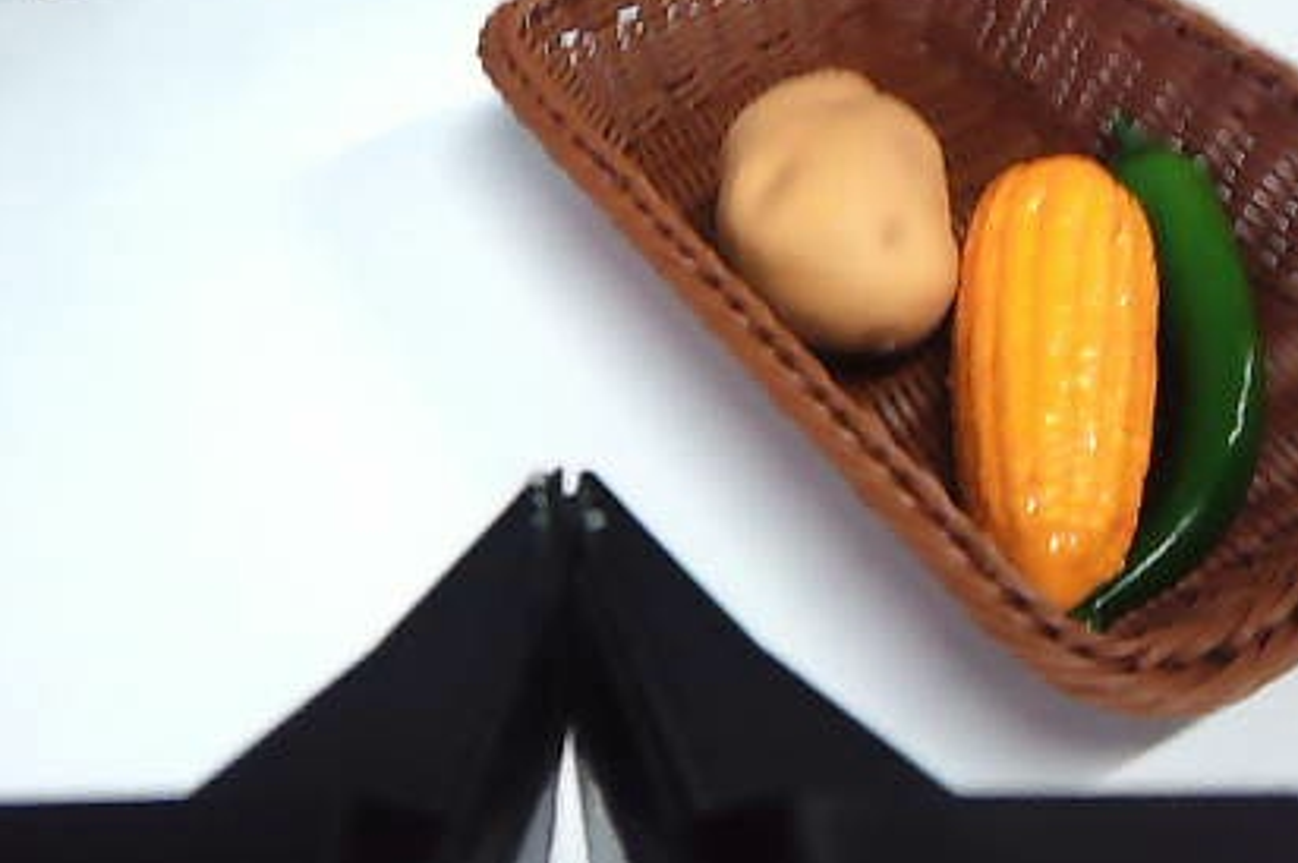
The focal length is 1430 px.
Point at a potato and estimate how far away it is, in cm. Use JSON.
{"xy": [833, 209], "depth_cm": 38.0}
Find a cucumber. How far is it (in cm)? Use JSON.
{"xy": [1205, 360], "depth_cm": 37.9}
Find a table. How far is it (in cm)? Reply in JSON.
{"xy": [11, 294], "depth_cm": 47.7}
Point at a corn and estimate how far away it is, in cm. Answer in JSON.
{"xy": [1053, 366], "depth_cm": 35.6}
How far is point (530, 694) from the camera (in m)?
0.101
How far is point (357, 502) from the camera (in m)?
0.409
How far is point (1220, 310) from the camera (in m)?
0.385
